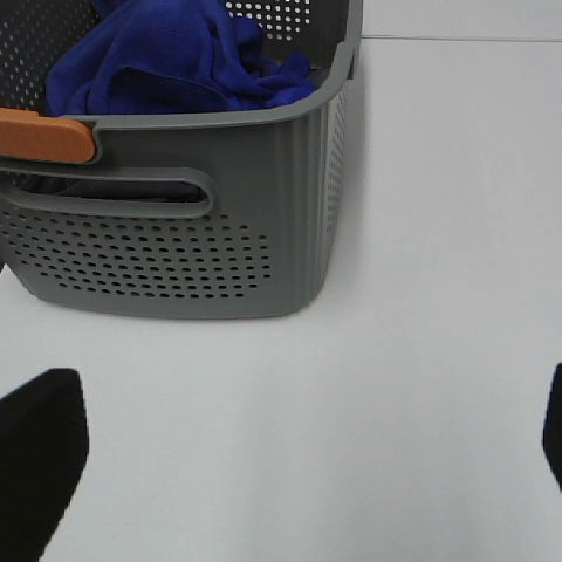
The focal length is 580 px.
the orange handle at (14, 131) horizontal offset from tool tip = Left by 14.0 cm
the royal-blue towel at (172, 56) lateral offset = Left by 11.4 cm
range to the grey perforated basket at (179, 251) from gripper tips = 25.6 cm
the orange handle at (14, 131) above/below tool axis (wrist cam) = Up by 2.9 cm
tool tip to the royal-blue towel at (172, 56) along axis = 41.3 cm
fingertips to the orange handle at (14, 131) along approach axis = 17.9 cm
